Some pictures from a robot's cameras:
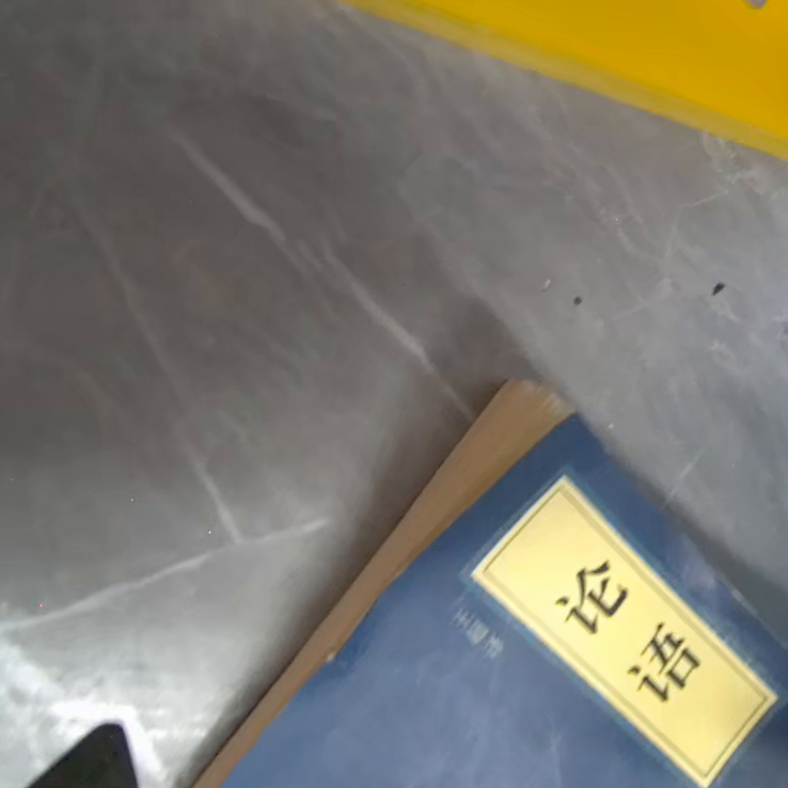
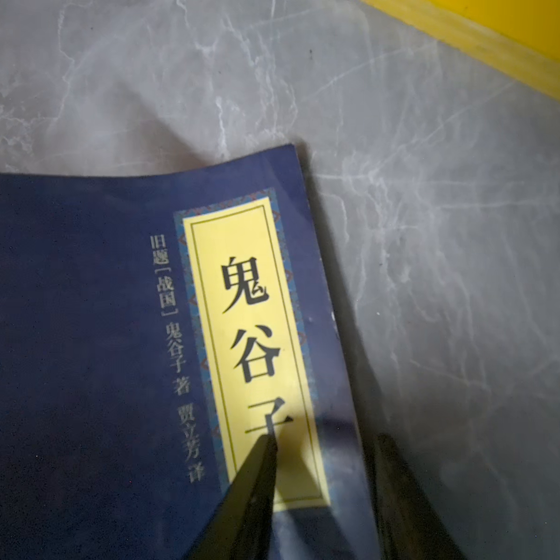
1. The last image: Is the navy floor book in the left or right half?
Left
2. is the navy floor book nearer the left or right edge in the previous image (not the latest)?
Right
